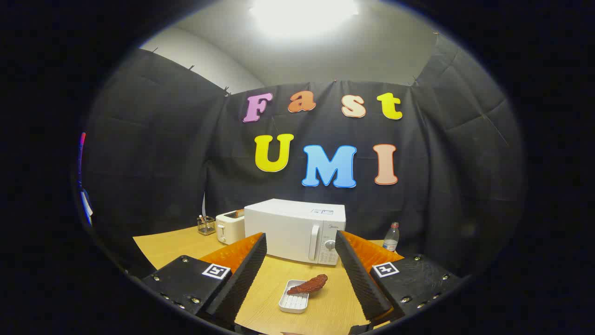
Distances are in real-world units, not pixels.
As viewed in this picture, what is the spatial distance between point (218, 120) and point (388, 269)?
1.54 meters

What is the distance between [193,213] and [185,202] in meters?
0.13

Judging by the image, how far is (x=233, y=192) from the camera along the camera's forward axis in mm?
1064

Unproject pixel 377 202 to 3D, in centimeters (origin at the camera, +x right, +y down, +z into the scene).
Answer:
(45.2, 20.2, 82.7)

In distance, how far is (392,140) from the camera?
87.1 centimetres

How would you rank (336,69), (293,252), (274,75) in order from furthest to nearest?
(274,75), (336,69), (293,252)

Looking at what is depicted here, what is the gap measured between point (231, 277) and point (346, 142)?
3.210 ft

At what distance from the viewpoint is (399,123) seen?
0.87 m

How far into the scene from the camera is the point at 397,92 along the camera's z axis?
90.6cm

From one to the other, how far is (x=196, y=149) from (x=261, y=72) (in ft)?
7.10

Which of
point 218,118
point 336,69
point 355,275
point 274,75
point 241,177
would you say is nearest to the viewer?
point 355,275

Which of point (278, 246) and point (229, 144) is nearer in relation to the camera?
point (278, 246)

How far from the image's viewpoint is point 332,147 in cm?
94.7

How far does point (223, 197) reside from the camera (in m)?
1.07

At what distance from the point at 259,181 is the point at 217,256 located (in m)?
0.98

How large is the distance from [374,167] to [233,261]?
93.7cm

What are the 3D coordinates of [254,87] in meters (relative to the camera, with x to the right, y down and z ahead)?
(-0.853, -1.748, 2.188)

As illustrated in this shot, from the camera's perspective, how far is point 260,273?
16.00 inches

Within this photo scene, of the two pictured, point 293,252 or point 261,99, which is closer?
point 293,252

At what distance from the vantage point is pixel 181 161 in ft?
2.90

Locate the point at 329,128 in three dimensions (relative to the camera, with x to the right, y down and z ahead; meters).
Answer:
(0.185, -0.346, 0.973)

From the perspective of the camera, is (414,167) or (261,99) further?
(261,99)

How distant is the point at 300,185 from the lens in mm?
958
